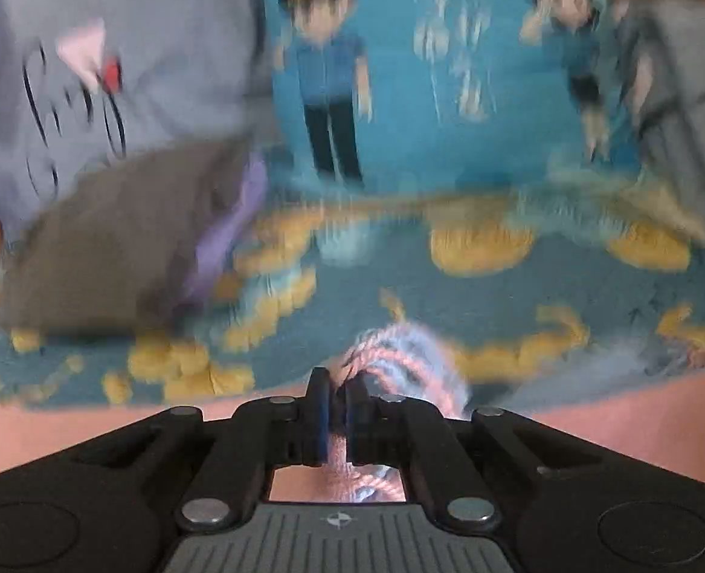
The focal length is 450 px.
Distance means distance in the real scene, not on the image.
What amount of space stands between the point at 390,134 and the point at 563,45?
0.205m

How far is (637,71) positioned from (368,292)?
365 mm

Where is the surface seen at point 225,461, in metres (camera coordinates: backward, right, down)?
(-0.067, -0.020, 0.028)

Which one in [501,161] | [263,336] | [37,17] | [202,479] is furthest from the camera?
[37,17]

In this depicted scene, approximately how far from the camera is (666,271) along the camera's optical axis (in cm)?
27.9

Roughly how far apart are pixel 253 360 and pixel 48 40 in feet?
2.015

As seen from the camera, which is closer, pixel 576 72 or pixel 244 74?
pixel 576 72

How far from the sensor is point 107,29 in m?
0.484

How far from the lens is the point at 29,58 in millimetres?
501

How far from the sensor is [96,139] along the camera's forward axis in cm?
56.2

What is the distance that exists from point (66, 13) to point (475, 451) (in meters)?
0.737

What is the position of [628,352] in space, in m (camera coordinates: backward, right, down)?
(-0.234, 0.169, 0.041)

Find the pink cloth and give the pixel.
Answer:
[399, 348]

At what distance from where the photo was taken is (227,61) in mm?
505

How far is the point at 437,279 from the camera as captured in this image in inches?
12.64

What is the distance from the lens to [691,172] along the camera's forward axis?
309mm

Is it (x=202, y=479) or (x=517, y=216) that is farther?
(x=517, y=216)

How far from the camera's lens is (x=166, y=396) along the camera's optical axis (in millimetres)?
283
